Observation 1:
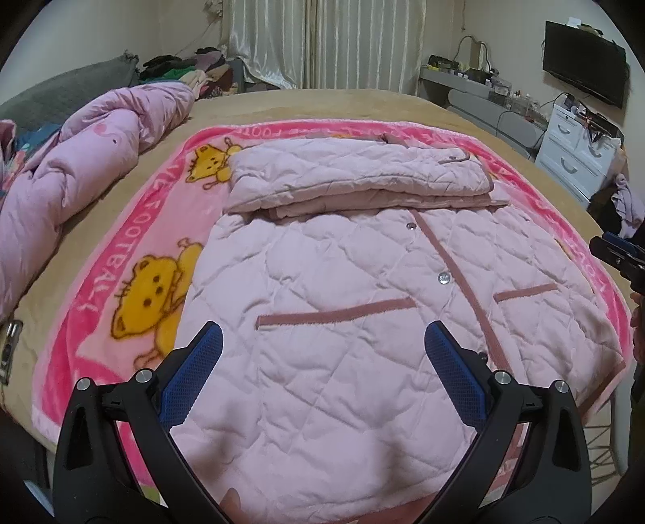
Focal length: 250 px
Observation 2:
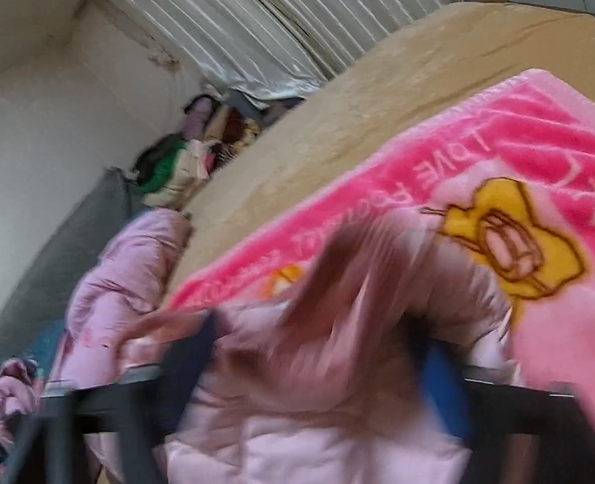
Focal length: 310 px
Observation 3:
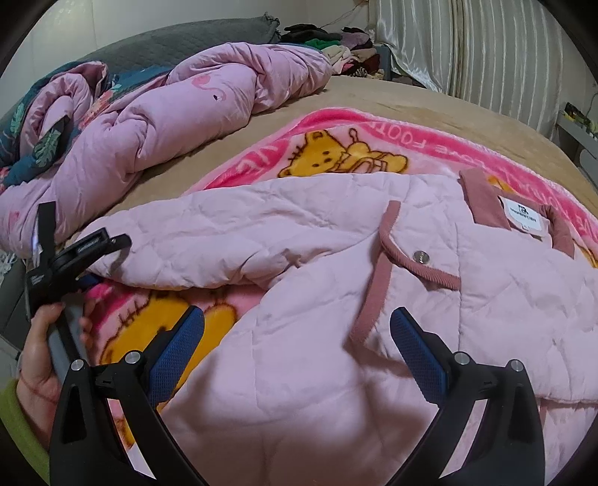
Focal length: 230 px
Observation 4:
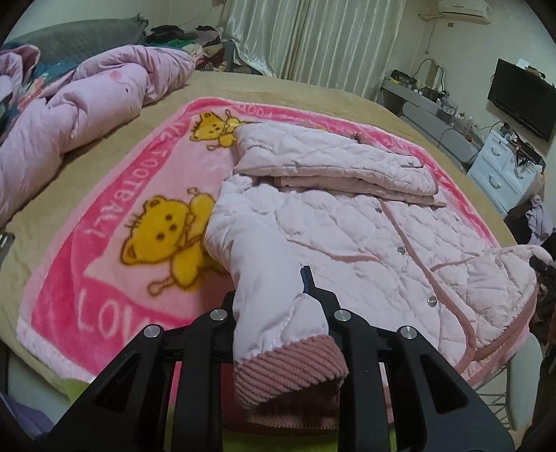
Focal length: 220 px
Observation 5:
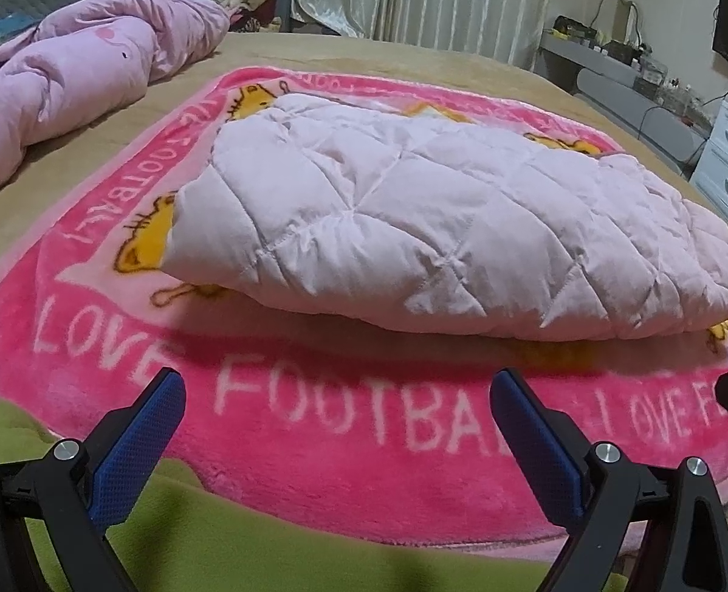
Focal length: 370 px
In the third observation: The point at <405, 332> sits 92 mm from the camera.
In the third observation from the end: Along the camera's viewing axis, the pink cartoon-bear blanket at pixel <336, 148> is 396 mm out.
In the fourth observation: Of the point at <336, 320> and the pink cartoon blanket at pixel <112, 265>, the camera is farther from the pink cartoon blanket at pixel <112, 265>.
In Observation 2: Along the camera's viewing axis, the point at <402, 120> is 562 mm out.
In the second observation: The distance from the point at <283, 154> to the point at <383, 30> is 1769 mm.
